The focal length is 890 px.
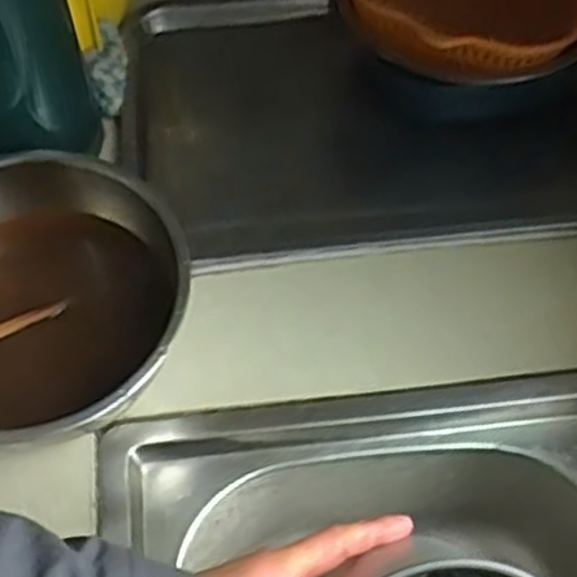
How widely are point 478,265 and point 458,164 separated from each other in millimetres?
101

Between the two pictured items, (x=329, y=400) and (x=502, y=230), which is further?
(x=502, y=230)

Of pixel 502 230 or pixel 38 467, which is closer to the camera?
pixel 38 467

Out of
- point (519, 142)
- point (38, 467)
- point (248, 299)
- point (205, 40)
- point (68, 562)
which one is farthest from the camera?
point (205, 40)

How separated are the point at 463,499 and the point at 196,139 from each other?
45.1 centimetres

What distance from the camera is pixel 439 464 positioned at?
2.106 feet

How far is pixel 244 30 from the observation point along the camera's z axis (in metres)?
0.851

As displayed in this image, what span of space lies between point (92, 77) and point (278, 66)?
0.659ft

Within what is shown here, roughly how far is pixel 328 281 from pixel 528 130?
0.221 m

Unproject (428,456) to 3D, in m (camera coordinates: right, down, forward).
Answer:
(0.101, 0.122, 0.641)

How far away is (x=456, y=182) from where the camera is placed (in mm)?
734

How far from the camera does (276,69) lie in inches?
34.53

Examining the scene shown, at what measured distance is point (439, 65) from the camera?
68.5cm

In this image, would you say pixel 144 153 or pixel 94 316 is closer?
pixel 94 316

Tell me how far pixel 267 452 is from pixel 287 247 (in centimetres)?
16.0

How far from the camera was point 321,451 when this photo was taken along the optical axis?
0.634 metres

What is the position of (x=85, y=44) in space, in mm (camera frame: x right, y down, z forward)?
(-171, -204, 758)

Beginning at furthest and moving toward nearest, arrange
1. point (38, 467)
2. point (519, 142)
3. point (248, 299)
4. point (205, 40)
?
point (205, 40), point (519, 142), point (248, 299), point (38, 467)

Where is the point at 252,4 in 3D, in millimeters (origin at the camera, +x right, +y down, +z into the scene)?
(-33, -258, 833)

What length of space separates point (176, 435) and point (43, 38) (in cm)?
41.4

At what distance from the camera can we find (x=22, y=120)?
0.679 metres

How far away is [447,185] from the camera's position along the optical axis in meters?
0.731

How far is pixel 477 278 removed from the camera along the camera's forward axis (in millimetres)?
685
